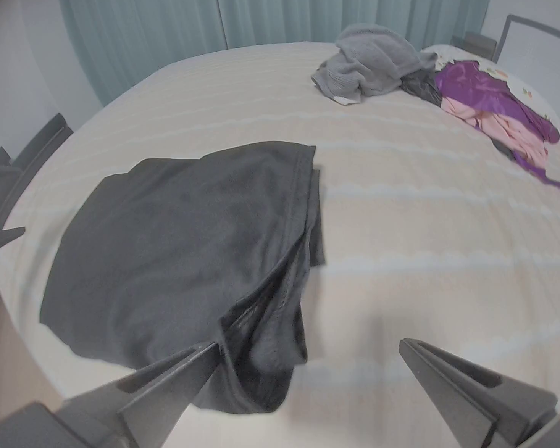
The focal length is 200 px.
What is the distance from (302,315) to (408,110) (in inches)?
14.13

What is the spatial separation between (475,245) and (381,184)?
0.107 meters

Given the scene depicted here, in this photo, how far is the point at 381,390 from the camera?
3.28 inches

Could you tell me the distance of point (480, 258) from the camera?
11.7cm

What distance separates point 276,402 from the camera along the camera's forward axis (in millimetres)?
89

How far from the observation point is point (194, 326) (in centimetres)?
11.4

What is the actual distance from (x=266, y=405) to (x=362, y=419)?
58 millimetres

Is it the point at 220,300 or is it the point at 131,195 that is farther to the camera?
the point at 131,195

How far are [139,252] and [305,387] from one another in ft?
0.546

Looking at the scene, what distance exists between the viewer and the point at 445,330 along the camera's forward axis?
94 mm

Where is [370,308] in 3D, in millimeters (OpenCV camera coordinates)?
(60, 56, 115)

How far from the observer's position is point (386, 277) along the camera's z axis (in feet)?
0.412

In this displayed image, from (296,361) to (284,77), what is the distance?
0.516 meters

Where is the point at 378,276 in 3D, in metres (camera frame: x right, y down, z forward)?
(0.070, 0.037, 0.127)

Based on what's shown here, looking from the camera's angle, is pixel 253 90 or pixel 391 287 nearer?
pixel 391 287

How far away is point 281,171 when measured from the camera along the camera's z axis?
0.569ft

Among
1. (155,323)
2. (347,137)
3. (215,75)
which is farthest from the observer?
(215,75)

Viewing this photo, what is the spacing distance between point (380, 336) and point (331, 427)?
0.065 meters

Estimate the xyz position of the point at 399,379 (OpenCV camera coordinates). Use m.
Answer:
(0.071, 0.094, 0.085)

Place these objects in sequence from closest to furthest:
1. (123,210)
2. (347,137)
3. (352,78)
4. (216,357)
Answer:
(216,357)
(123,210)
(347,137)
(352,78)

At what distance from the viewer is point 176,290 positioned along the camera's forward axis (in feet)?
0.430

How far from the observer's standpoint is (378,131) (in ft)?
0.765

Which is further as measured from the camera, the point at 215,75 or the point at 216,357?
the point at 215,75
